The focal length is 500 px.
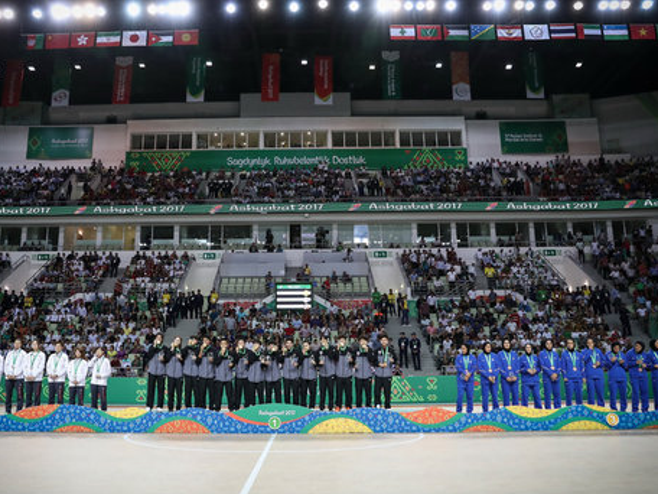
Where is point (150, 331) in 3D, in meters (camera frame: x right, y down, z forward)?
(-8.12, 3.84, 22.15)

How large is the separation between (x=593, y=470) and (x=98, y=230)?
34.2 meters

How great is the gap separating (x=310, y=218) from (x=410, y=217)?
21.9ft

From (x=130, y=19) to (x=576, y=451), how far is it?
28635mm

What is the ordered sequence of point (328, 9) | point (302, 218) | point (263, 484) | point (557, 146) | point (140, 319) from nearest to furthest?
point (263, 484)
point (140, 319)
point (328, 9)
point (302, 218)
point (557, 146)

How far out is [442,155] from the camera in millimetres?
39134

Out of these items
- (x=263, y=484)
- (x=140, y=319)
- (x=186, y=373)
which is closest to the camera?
(x=263, y=484)

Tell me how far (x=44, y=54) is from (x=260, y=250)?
1922 centimetres

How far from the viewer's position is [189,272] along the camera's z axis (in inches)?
1216

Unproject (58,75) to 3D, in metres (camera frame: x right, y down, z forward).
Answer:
(-18.22, -11.52, 32.14)

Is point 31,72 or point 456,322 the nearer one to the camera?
point 456,322

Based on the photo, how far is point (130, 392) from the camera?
17.4m

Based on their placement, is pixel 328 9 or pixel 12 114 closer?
pixel 328 9

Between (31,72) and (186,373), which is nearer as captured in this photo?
(186,373)

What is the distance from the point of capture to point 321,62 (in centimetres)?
3228

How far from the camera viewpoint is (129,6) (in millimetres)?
26345

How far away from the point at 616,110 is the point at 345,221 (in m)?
24.5

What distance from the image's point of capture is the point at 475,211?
33393mm

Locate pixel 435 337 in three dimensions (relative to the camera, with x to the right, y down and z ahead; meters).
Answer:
(4.63, 3.97, 22.40)

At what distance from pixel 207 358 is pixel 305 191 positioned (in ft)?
72.4

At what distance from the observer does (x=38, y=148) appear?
38.1m

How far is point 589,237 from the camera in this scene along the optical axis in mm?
33867

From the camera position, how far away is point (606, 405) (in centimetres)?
1608
